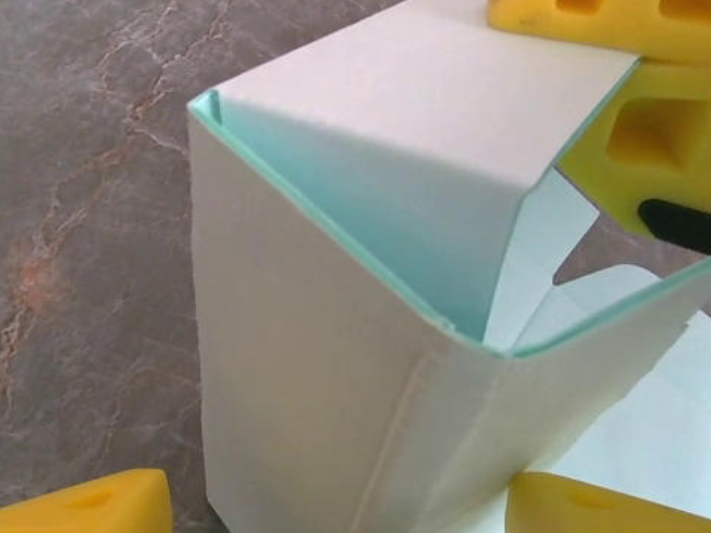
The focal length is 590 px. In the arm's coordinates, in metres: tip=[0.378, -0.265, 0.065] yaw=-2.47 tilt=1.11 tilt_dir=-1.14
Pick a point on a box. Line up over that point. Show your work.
Box: pixel (324, 368)
Where the gripper would land: (338, 496)
Gap right in the picture ≈ -0.015 m
Gap up in the picture ≈ 0.005 m
Picture right, in the arm's axes = (cos(yaw), sin(yaw)) = (cos(-2.47), sin(-2.47)) = (-0.783, -0.622)
Picture up, in the arm's axes = (-sin(yaw), cos(yaw)) = (0.622, -0.783)
Move = gap right * picture right + gap up * picture up = -0.015 * (-0.783, -0.622) + 0.005 * (0.622, -0.783) = (0.015, 0.005) m
Target = tip + move = (0.378, -0.265) + (0.015, 0.005) = (0.393, -0.260) m
Length of the move = sqrt(0.015^2 + 0.005^2) = 0.016 m
Lined up to begin with (within 0.02 m)? 0.016 < 0.02, so yes
